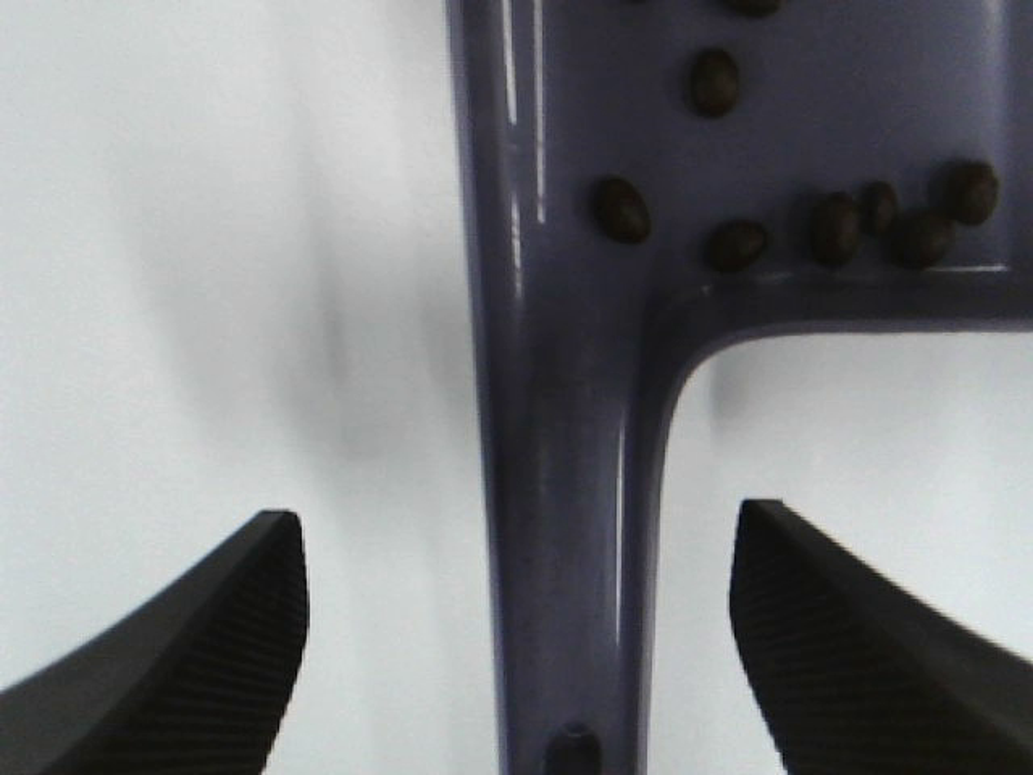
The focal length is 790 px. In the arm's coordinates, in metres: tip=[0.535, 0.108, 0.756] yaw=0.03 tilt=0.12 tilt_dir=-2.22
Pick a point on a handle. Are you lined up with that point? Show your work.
Handle: pixel (557, 535)
Going straight down, the gripper lands at: (522, 463)
Error right in the image ≈ 0.007 m
Error up in the image ≈ -0.014 m
Image right, in the arm's axes = (cos(yaw), sin(yaw)) = (cos(0.03), sin(0.03)) = (1.000, 0.030)
Image up, in the arm's axes = (-sin(yaw), cos(yaw)) = (-0.030, 1.000)
Move = error right × image right + error up × image up = 0.007 × (1.000, 0.030) + (-0.014) × (-0.030, 1.000) = (0.007, -0.014) m
Goal = tip + move = (0.535, 0.108) + (0.007, -0.014) = (0.542, 0.094) m
Distance to move = √(0.007² + (-0.014)²) = 0.016 m
Lined up (within 0.02 m)? 0.016 < 0.02, so yes
